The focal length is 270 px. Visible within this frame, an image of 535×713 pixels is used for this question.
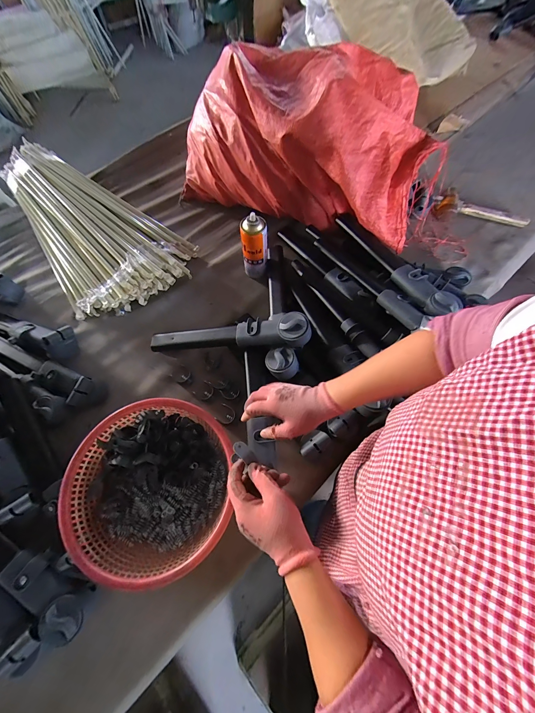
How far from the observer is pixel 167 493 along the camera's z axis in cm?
53.8

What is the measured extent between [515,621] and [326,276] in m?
0.678

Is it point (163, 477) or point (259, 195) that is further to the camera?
point (259, 195)

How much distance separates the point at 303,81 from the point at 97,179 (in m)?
0.769

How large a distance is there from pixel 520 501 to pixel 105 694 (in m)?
0.713

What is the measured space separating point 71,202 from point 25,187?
0.590 ft

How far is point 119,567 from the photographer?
0.451m

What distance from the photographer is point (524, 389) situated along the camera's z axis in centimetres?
18.8

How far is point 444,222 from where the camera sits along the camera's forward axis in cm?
82.9

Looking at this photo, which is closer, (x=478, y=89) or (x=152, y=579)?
(x=152, y=579)

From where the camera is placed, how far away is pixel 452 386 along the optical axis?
9.51 inches

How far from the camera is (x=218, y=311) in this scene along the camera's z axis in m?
0.752

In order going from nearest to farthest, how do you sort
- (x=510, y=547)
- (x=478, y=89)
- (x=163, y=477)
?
1. (x=510, y=547)
2. (x=163, y=477)
3. (x=478, y=89)

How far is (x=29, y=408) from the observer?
55.3 cm

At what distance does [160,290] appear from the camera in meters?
0.745

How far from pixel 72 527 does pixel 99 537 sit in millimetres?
52

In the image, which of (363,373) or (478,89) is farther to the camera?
(478,89)

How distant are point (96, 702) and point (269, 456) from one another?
1.619ft

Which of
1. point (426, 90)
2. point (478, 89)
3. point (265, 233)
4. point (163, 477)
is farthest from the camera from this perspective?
point (478, 89)

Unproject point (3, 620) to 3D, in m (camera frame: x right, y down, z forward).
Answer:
(-0.433, 0.434, 0.441)

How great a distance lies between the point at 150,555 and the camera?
0.489 metres

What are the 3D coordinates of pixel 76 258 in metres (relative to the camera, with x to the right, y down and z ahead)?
(-0.527, -0.270, 0.743)

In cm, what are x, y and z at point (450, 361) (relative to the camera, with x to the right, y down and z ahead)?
(22.8, 0.6, 33.6)
